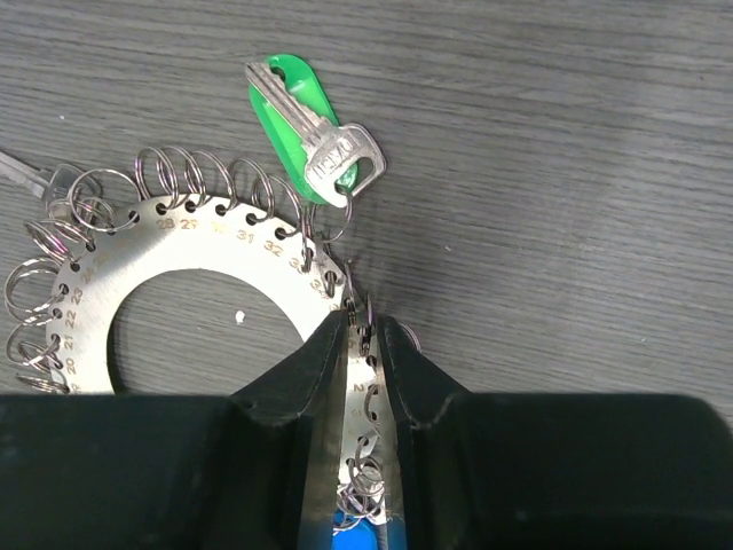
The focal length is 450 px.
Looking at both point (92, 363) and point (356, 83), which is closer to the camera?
point (356, 83)

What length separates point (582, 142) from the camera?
13.2 cm

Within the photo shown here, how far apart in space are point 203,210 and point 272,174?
1.09 inches

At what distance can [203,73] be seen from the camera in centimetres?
14.7

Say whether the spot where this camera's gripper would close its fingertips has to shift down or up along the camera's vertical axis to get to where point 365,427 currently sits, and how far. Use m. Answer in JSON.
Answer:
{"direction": "down", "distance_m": 0.040}

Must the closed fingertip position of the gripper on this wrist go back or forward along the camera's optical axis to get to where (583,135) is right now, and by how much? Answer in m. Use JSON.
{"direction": "back", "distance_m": 0.018}

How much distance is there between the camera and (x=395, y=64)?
0.136m

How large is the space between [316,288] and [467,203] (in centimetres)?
5.9

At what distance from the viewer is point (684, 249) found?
0.135 metres

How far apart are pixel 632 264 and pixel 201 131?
0.484 feet

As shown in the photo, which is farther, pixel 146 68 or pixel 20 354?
pixel 20 354

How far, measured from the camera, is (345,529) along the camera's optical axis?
181 mm

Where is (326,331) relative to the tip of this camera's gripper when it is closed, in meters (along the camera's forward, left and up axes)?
(-0.024, 0.009, 0.002)

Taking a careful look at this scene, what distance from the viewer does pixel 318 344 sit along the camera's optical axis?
0.376 feet

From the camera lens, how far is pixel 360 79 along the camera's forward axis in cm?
13.9

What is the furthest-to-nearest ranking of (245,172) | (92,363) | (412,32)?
(92,363) → (245,172) → (412,32)

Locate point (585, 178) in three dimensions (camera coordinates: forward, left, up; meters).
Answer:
(0.135, -0.066, 0.029)

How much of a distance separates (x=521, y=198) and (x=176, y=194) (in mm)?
117

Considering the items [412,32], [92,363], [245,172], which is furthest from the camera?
[92,363]

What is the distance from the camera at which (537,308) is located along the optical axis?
14.8 cm

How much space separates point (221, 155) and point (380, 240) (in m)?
0.062

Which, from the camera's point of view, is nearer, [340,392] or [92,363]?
[340,392]

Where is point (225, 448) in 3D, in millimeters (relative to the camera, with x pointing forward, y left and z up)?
(39, 13, -15)

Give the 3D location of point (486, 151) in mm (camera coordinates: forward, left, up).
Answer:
(138, -36, 38)

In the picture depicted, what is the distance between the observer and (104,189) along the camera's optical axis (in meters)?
0.165

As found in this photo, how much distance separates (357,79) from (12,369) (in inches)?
7.74

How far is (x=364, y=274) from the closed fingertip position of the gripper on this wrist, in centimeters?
1.9
